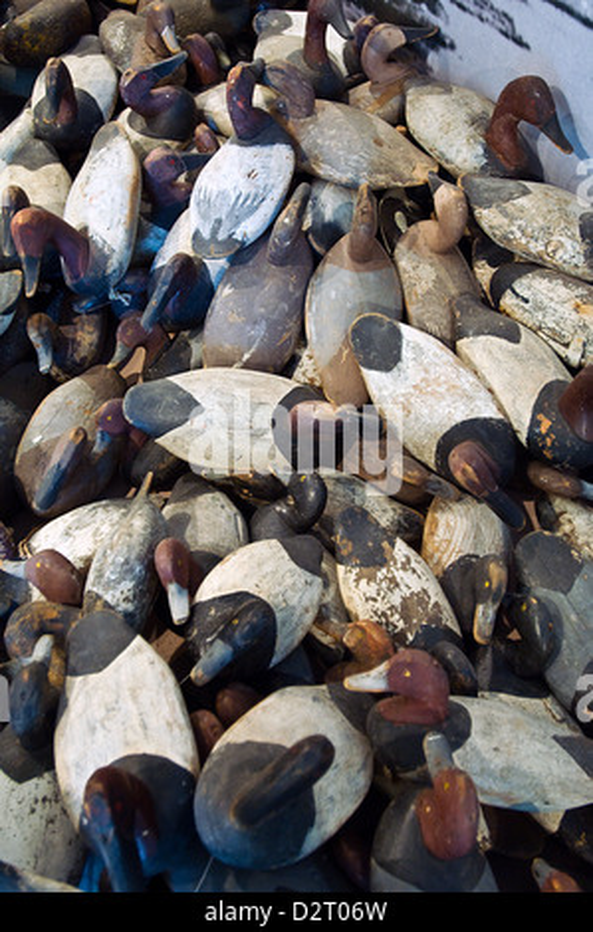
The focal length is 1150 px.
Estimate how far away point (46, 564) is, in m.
1.564
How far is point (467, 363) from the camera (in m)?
1.735
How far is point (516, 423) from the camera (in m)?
1.669
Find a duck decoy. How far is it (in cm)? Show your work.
Position in the image: (125, 754)
Edge pixels: (102, 611), (145, 887)
Apparent span = sqrt((145 - 102)^2 + (887 - 611)^2) = 279 px
Real span ≈ 33.0 cm
Depth = focal length * real span / apparent span = 1150 * 33.0 / 279 = 136.0 cm
